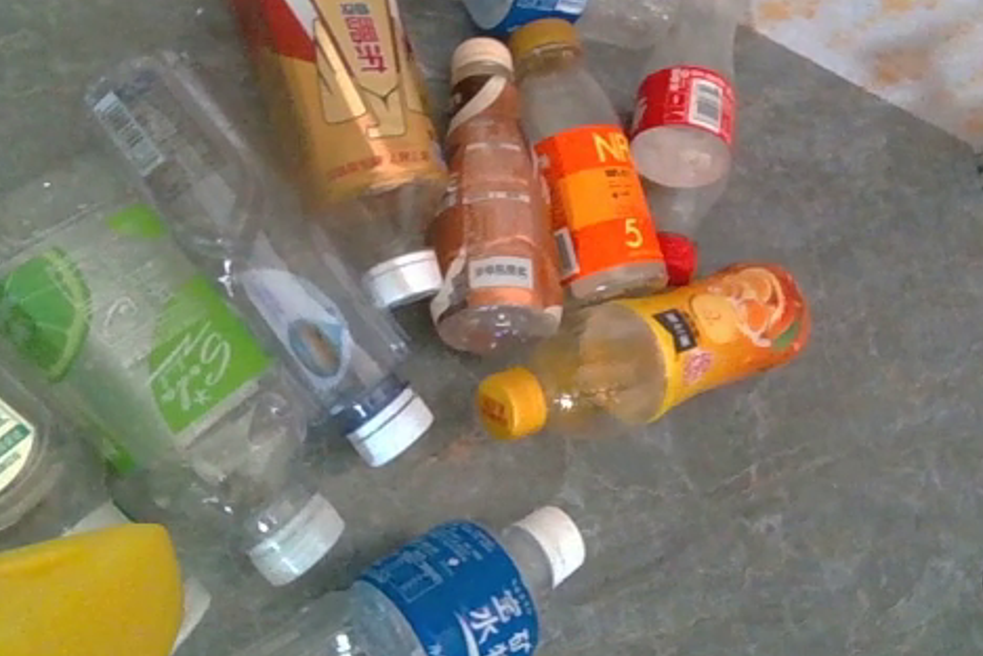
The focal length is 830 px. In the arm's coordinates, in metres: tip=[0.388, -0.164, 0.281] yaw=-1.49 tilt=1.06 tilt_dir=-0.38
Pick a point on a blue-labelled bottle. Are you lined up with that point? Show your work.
Blue-labelled bottle: pixel (423, 627)
Going straight down, the gripper lands at: (115, 599)
Offset right in the image ~ 0.089 m
Offset up in the image ~ -0.008 m
Image right, in the arm's axes = (cos(yaw), sin(yaw)) = (cos(-1.49), sin(-1.49)) = (0.081, -0.997)
Image up, in the arm's axes = (-sin(yaw), cos(yaw)) = (0.997, 0.081)
Move = offset right * image right + offset up * image up = 0.089 * (0.081, -0.997) + (-0.008) * (0.997, 0.081) = (-0.001, -0.089) m
New position = tip + move = (0.388, -0.164) + (-0.001, -0.089) = (0.387, -0.253) m
Distance to move = sqrt((-0.001)**2 + (-0.089)**2) = 0.089 m
Lined up (within 0.02 m)? 0.089 >= 0.02, so no
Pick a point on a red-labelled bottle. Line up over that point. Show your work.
Red-labelled bottle: pixel (339, 49)
Going straight down, the gripper lands at: (115, 599)
Offset right in the image ~ 0.028 m
Offset up in the image ~ 0.207 m
Image right, in the arm's axes = (cos(yaw), sin(yaw)) = (cos(-1.49), sin(-1.49)) = (0.081, -0.997)
Image up, in the arm's axes = (-sin(yaw), cos(yaw)) = (0.997, 0.081)
Move = offset right * image right + offset up * image up = 0.028 * (0.081, -0.997) + 0.207 * (0.997, 0.081) = (0.209, -0.011) m
New position = tip + move = (0.388, -0.164) + (0.209, -0.011) = (0.597, -0.175) m
Distance to move = sqrt(0.209**2 + (-0.011)**2) = 0.209 m
Lined up already (within 0.02 m)? 0.209 >= 0.02, so no
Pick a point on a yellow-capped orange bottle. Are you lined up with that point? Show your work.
Yellow-capped orange bottle: pixel (685, 343)
Going straight down, the gripper lands at: (115, 599)
Offset right in the image ~ 0.217 m
Offset up in the image ~ 0.118 m
Image right, in the arm's axes = (cos(yaw), sin(yaw)) = (cos(-1.49), sin(-1.49)) = (0.081, -0.997)
Image up, in the arm's axes = (-sin(yaw), cos(yaw)) = (0.997, 0.081)
Move = offset right * image right + offset up * image up = 0.217 * (0.081, -0.997) + 0.118 * (0.997, 0.081) = (0.135, -0.207) m
New position = tip + move = (0.388, -0.164) + (0.135, -0.207) = (0.523, -0.371) m
Distance to move = sqrt(0.135**2 + (-0.207)**2) = 0.247 m
Lined up (within 0.02 m)? 0.247 >= 0.02, so no
